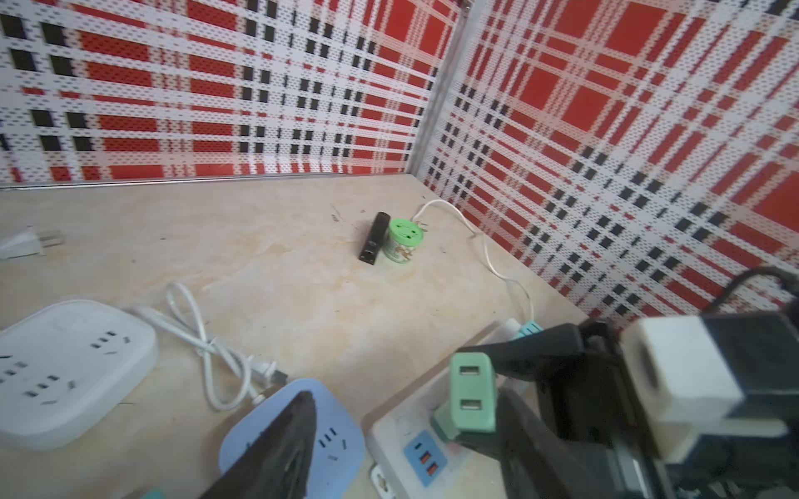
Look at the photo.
Relative to the gripper's fingertips, the white power strip at (402, 436) is positioned 0.1 centimetres left, 18.7 centimetres down and 10.5 centimetres forward.
